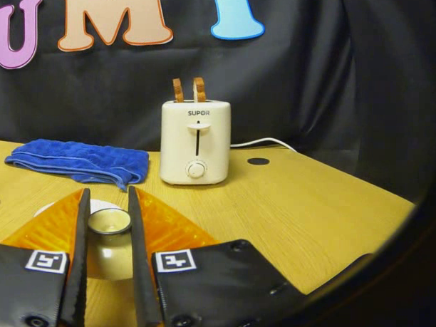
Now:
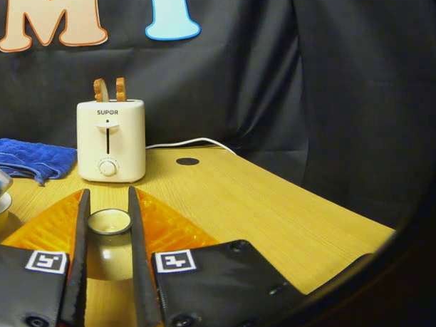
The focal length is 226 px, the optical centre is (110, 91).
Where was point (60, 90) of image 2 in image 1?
[124, 91]
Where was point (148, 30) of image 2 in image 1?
[213, 30]
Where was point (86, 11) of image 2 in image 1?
[149, 9]
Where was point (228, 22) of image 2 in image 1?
[289, 21]
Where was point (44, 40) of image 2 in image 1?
[107, 39]
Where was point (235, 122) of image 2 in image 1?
[298, 121]
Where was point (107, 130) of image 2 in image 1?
[197, 132]
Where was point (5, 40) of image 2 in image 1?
[65, 39]
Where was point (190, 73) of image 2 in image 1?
[257, 73]
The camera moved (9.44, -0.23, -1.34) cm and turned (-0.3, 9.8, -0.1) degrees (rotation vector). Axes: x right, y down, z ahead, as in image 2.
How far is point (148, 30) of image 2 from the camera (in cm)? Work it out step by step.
Match in image 1: (213, 30)
Lens distortion: too large to triangulate
Depth ≈ 70.3 cm
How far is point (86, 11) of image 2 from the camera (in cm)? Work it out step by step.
Match in image 1: (149, 9)
Lens distortion: too large to triangulate
Depth ≈ 73.2 cm
